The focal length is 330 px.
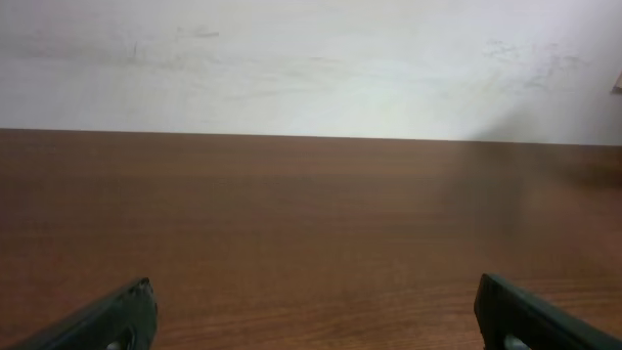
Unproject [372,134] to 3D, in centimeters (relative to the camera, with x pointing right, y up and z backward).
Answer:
(12.6, 8.2, -67.4)

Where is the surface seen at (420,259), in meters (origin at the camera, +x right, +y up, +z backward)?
(0.126, -0.096, -0.375)

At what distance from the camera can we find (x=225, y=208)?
423 millimetres

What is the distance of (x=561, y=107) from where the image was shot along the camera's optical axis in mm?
726

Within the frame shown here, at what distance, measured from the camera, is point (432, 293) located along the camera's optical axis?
33.4 centimetres

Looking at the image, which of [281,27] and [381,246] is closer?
[381,246]

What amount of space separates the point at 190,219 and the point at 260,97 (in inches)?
11.11

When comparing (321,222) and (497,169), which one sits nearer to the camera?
(321,222)

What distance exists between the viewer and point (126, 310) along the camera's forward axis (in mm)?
82

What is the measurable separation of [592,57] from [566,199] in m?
0.357

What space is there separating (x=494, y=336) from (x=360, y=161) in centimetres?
49.9

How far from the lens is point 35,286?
0.294 metres

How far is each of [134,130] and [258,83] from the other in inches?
9.11

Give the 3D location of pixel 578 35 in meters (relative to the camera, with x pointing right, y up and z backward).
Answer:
(0.534, 0.278, -0.645)

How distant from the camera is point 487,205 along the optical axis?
495 mm

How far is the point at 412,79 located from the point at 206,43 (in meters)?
0.376

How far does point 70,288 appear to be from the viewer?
296 millimetres

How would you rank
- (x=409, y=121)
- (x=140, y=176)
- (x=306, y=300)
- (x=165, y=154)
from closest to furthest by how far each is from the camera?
(x=306, y=300)
(x=140, y=176)
(x=165, y=154)
(x=409, y=121)

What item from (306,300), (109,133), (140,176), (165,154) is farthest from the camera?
(109,133)

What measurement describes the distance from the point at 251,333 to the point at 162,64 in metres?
0.451

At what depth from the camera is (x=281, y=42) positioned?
1.827ft

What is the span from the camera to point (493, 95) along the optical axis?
680 mm

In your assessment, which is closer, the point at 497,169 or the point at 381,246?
the point at 381,246
